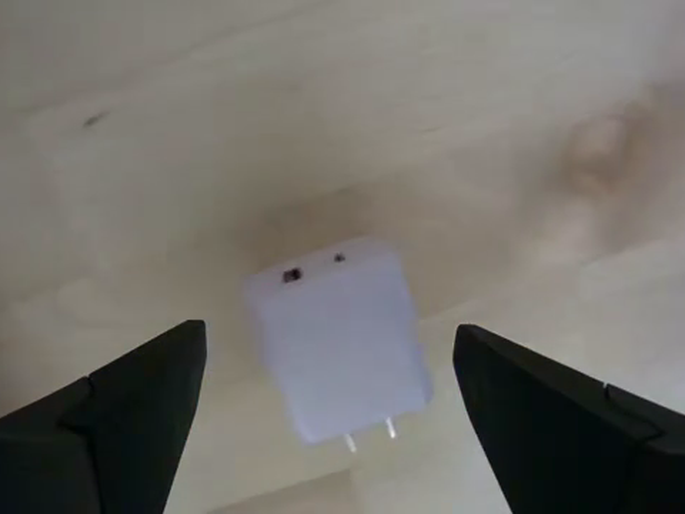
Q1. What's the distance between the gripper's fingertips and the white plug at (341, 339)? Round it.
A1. around 1 centimeter

